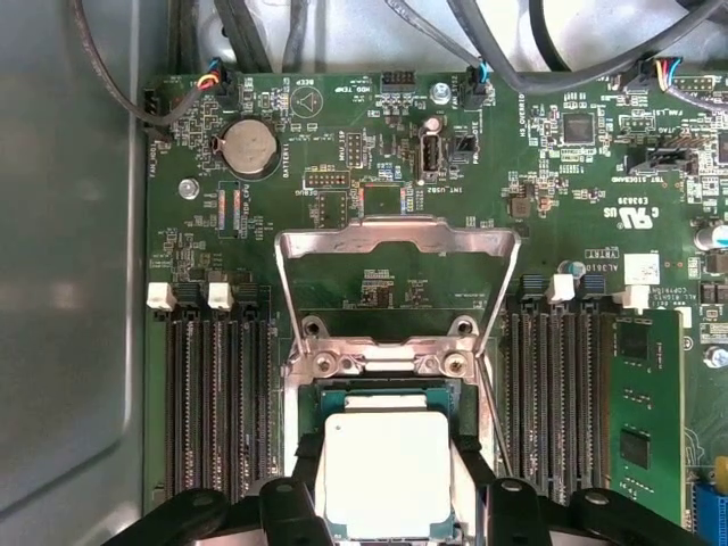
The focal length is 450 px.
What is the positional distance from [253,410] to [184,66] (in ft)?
0.464

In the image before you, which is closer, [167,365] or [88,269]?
[88,269]

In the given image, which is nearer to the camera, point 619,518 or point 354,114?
point 619,518

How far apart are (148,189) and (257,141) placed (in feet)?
0.150

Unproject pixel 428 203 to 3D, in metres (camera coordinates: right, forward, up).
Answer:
(0.025, 0.168, 0.028)

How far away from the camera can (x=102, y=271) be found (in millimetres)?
146

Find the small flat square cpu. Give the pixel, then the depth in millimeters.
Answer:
(387, 477), 154 millimeters

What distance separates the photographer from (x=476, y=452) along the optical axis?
141 mm

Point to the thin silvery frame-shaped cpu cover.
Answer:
(399, 238)

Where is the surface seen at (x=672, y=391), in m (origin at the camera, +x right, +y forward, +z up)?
(0.093, 0.133, -0.034)

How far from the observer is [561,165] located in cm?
16.8

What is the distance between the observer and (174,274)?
0.168 meters

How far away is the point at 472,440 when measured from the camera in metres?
0.150

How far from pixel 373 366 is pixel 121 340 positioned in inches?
3.49

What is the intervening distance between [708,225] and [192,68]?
212 millimetres

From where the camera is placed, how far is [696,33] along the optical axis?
180 mm

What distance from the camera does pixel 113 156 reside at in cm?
15.2

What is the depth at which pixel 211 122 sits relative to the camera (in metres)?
0.170

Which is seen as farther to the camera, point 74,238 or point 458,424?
point 458,424
